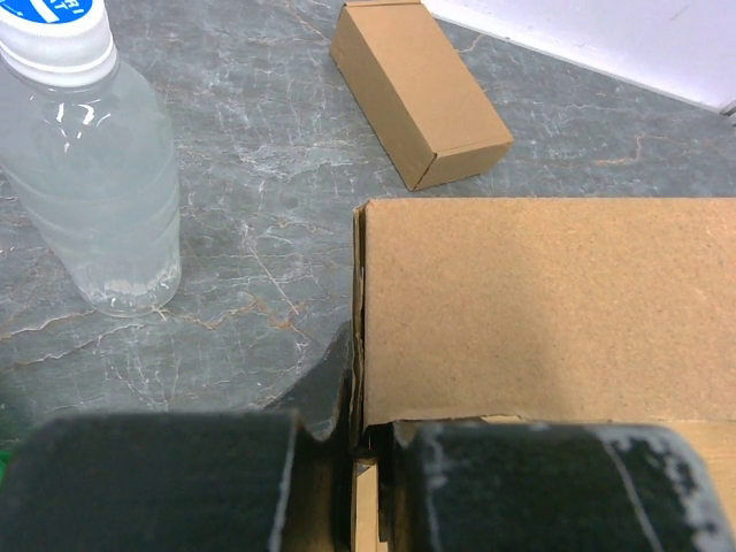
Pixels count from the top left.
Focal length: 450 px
From this vantage point, how far off is the surface at (460, 75) (inches)? Roughly is fine. Use a full sentence. Looking through the camera, the surface at (460, 75) is about 17 inches away.
Depth-wise, the surface at (71, 329) or the surface at (612, 47): which comes first? Use a full sentence. Comparing the surface at (71, 329) and the surface at (612, 47), the smaller distance from the camera belongs to the surface at (71, 329).
i need the depth for the surface at (255, 396)
Use inches. Roughly is fine. Use a full sentence. Measured from the camera, the surface at (255, 396) is 12 inches away.
depth of the surface at (386, 328)
Use inches. Roughly is fine. Use a full sentence. Along the camera's viewing axis, the surface at (386, 328) is 3 inches out.
What's the distance between the surface at (460, 75) and the surface at (713, 133) (inches)? Roughly is fine. Use a full sentence. Going straight from the surface at (460, 75) to the surface at (713, 133) covers 18 inches.
Order the surface at (343, 189) and the surface at (713, 133) by distance to the camera: which is closest? Use a full sentence. Measured from the camera, the closer of the surface at (343, 189) and the surface at (713, 133) is the surface at (343, 189).
Report the point-to-point distance between the surface at (71, 329) and the surface at (386, 328). Use inches. Roughly is fine. Use a full sentence. The estimated distance from the surface at (386, 328) to the surface at (71, 329) is 11 inches.
